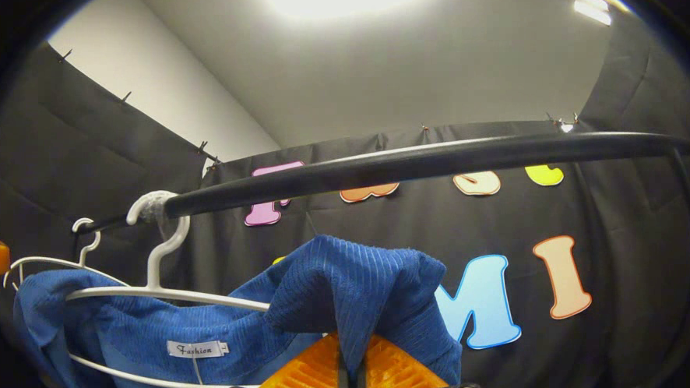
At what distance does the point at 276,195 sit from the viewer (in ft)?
0.409

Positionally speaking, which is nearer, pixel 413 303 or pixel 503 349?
pixel 413 303

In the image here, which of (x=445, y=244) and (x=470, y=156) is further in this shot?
(x=445, y=244)

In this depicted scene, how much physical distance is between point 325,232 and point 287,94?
6.532 ft

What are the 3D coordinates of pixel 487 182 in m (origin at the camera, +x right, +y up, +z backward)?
(0.485, 0.053, -0.754)

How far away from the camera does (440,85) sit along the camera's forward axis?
1965 millimetres

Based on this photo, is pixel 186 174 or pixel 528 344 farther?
pixel 186 174

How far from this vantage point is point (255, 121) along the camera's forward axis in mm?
2574

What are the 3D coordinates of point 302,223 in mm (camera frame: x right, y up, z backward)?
(-149, -118, -862)

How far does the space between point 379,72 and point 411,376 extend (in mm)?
2299

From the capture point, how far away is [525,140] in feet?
0.293

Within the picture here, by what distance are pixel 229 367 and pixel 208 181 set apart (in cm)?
123.6

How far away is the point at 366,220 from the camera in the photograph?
2.625 ft

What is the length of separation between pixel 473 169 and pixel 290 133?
285.0 cm

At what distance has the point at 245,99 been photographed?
7.643ft

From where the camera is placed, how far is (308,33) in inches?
64.04

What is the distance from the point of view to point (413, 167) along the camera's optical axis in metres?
0.104

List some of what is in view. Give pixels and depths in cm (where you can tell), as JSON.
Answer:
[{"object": "jacket", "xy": [350, 294], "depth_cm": 10.6}, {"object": "hanger", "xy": [163, 294]}]
